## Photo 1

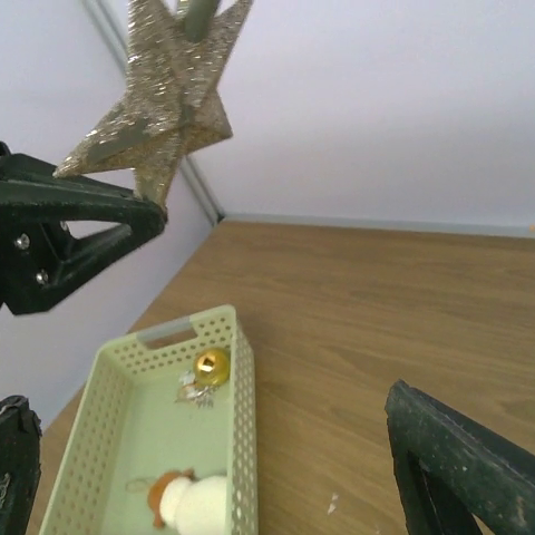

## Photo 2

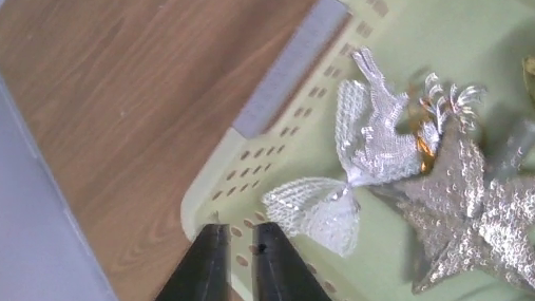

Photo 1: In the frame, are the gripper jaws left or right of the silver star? right
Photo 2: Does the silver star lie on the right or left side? right
